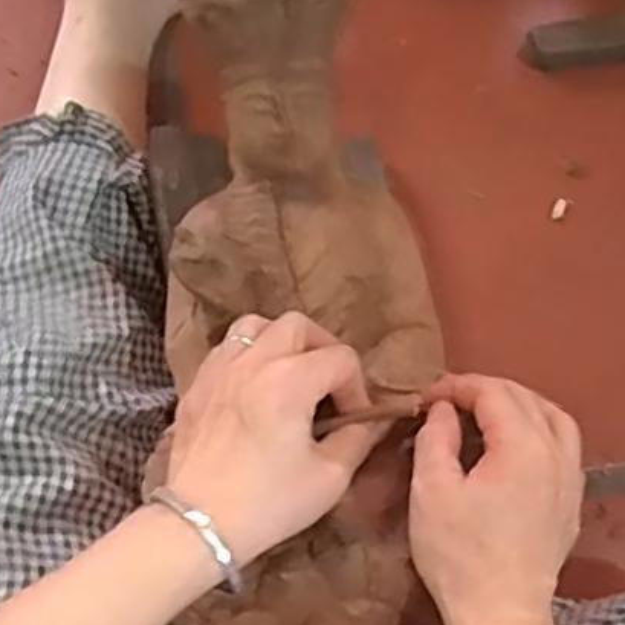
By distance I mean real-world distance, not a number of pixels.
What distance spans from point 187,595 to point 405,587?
0.10m

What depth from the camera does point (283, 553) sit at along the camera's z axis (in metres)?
0.42

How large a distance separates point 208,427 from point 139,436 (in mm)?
135

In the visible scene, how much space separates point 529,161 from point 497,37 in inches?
4.44

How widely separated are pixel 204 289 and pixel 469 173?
0.33m

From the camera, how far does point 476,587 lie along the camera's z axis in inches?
14.80

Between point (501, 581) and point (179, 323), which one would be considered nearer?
point (501, 581)

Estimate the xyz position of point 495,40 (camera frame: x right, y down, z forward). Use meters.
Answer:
(0.150, -0.221, 0.767)

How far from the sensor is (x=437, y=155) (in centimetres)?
71.8

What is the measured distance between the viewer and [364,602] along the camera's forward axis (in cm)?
41.1

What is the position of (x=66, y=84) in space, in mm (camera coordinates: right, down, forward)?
(-173, -160, 677)

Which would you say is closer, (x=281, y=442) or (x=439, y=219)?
(x=281, y=442)

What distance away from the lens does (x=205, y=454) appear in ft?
1.33

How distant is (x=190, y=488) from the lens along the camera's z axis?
0.40 meters

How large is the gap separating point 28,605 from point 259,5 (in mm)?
307

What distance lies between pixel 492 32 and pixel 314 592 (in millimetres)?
524

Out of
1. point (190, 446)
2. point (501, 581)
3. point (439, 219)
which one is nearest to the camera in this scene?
point (501, 581)

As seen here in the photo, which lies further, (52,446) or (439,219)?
(439,219)

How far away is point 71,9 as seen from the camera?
699mm

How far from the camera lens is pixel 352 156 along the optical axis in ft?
2.24

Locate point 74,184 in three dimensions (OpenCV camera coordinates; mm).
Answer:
(-151, -81, 607)

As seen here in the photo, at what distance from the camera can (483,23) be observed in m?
0.77

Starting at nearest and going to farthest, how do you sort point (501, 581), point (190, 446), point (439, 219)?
1. point (501, 581)
2. point (190, 446)
3. point (439, 219)
